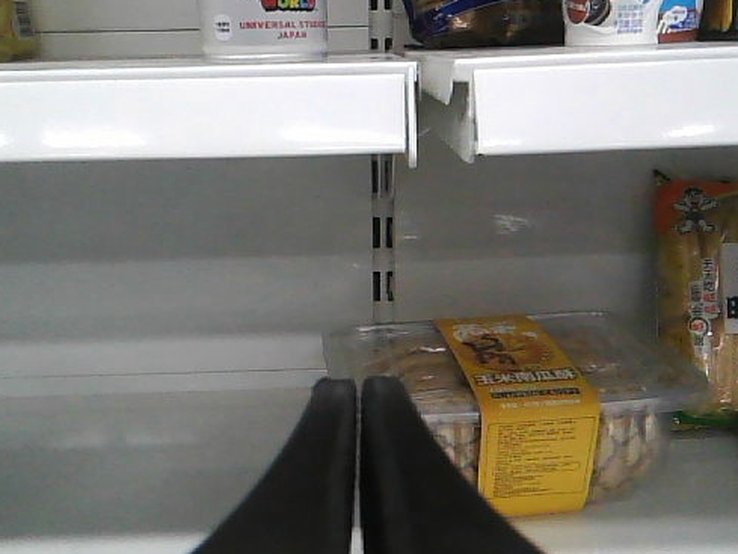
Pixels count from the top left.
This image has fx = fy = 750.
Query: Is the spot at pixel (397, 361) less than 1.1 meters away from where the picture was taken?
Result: Yes
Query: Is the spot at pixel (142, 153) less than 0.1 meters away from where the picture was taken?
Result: No
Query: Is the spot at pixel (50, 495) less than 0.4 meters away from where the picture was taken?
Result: No
